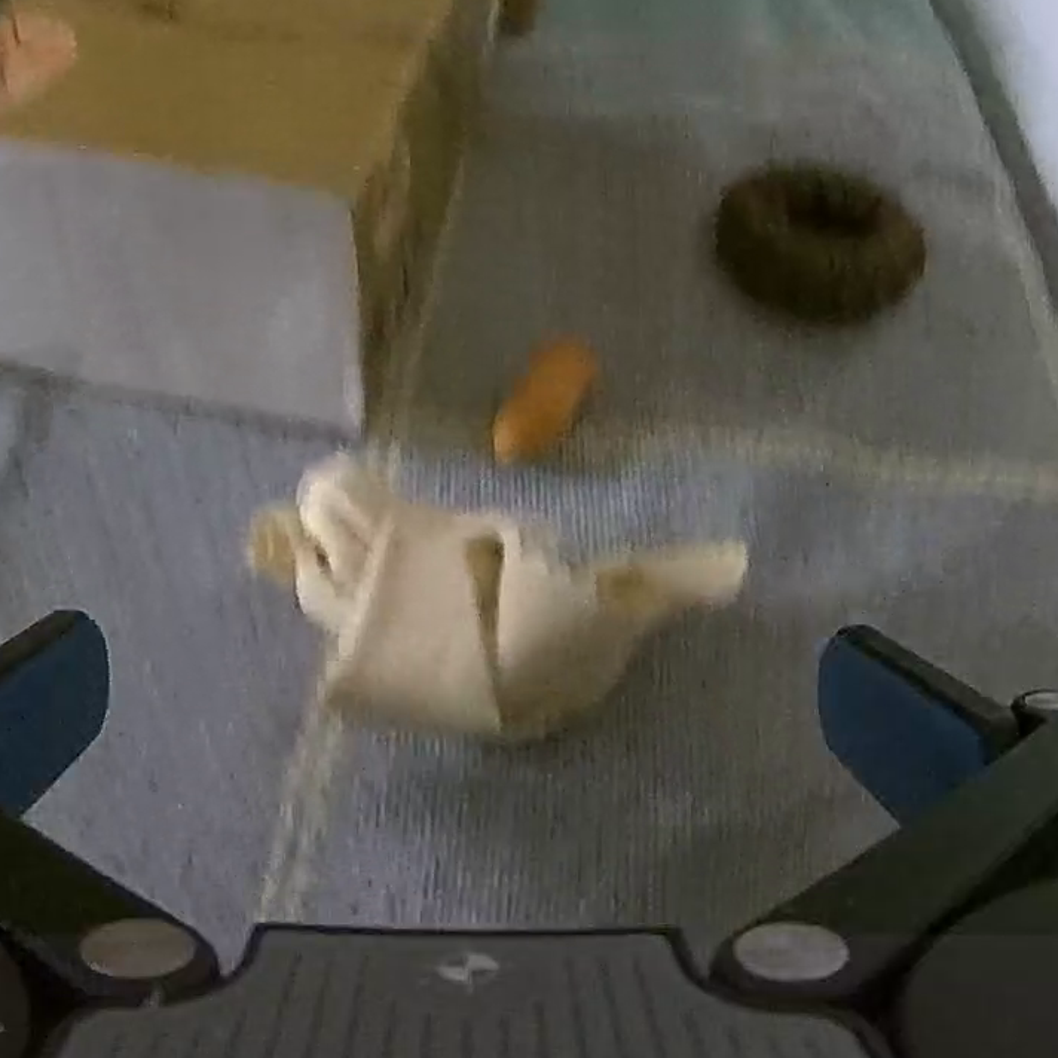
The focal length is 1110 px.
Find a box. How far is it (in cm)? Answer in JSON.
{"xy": [187, 174], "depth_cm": 17.3}
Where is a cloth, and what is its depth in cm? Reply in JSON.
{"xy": [459, 624], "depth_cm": 15.0}
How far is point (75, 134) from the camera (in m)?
0.177
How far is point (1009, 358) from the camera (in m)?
0.231
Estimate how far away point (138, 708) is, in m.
0.171
